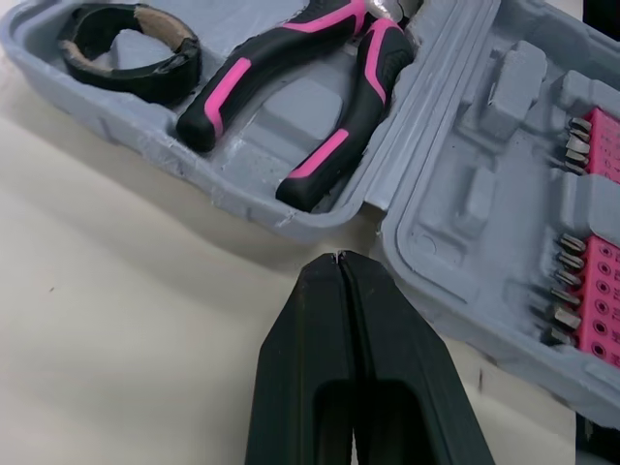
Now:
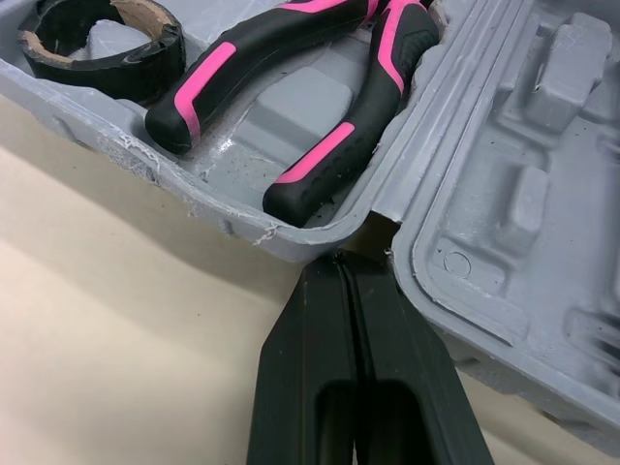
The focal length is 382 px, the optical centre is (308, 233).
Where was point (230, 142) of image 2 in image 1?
[241, 142]
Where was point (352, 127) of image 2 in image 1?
[346, 133]
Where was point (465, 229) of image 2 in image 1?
[432, 217]
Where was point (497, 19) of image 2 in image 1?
[459, 42]
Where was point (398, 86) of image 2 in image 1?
[381, 98]
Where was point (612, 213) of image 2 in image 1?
[541, 207]
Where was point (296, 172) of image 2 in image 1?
[305, 169]
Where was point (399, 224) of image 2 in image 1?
[386, 211]
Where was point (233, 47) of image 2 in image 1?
[249, 62]
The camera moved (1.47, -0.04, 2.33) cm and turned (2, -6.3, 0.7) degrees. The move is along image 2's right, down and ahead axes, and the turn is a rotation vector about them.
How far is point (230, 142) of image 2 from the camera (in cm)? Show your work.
Same point in image 1: (241, 142)
Lens distortion: small
With the camera's turn undone = (241, 142) rotated by (-2, 6.3, -0.7) degrees = (283, 158)
Parallax in x = 283 - 230 = 53 px
Pixels from centre = 283 - 308 = -25 px
Depth = (focal length × move right - pixels from centre × move ahead) / parallax = (382 × 1.47 - (-25) × 2.33) / 53 = (561.54 - (-58.25)) / 53 = 619.79 / 53 = 11.7 cm
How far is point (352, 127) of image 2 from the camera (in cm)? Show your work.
Same point in image 1: (346, 133)
Lens distortion: small
With the camera's turn undone = (346, 133) rotated by (-2, 6.3, -0.7) degrees = (387, 145)
Parallax in x = 387 - 352 = 35 px
Pixels from centre = 387 - 308 = 79 px
Depth = (focal length × move right - pixels from centre × move ahead) / parallax = (382 × 1.47 - 79 × 2.33) / 35 = (561.54 - 184.07) / 35 = 377.47 / 35 = 10.8 cm
